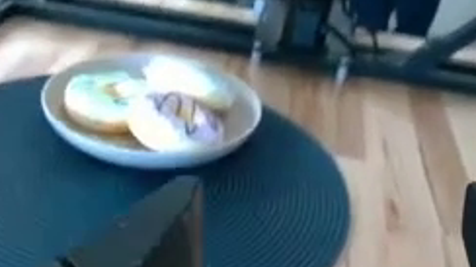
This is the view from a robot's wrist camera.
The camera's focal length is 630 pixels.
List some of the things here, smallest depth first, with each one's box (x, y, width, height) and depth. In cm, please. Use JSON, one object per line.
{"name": "frosted donut", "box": [129, 92, 95, 60], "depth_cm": 52.1}
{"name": "frosted donut", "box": [62, 72, 84, 61], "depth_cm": 56.4}
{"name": "white plate", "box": [41, 53, 220, 117], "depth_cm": 59.5}
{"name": "frosted donut", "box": [142, 58, 92, 53], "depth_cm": 60.3}

